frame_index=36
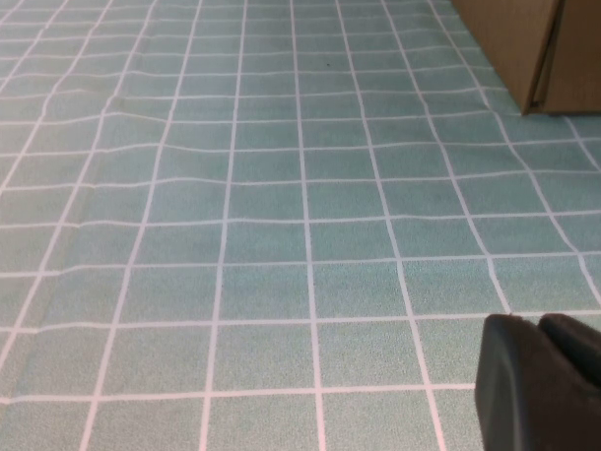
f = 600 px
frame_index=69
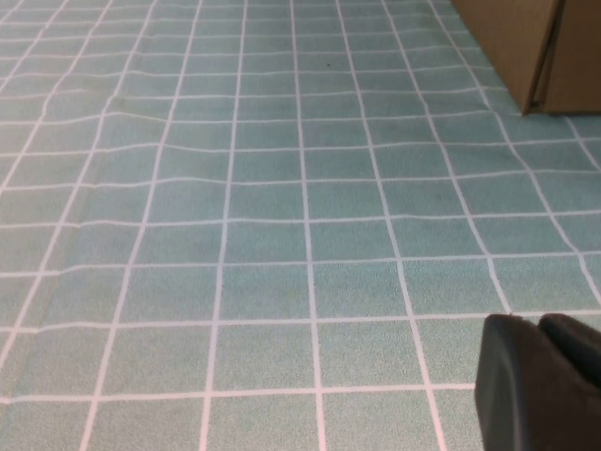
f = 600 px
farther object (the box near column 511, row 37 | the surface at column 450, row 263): the box near column 511, row 37
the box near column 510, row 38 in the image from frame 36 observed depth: 44cm
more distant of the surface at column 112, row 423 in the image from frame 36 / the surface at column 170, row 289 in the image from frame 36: the surface at column 170, row 289 in the image from frame 36
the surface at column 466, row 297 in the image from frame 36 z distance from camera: 29cm
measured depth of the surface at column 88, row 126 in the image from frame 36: 41cm
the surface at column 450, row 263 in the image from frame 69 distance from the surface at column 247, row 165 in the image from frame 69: 14cm
